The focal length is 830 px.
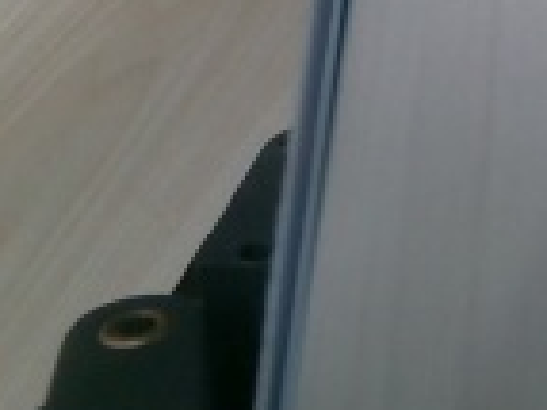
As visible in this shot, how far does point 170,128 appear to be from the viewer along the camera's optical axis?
1.034 ft

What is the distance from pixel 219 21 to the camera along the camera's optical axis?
1.078 feet

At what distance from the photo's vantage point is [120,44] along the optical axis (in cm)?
33.1

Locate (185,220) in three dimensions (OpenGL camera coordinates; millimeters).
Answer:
(-29, -5, -303)

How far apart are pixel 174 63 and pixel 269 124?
4.6 cm

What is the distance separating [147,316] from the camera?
0.087 m

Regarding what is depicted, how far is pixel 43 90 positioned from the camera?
328 millimetres

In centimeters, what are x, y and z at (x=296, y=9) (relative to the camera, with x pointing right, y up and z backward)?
(0.9, 7.7, -32.6)

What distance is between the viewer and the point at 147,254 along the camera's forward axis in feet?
0.985

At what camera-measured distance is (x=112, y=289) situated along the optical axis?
298mm

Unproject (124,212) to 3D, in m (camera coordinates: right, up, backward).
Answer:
(-0.050, -0.002, -0.306)

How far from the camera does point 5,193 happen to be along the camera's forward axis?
31.6 cm

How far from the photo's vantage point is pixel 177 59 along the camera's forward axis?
1.067 feet
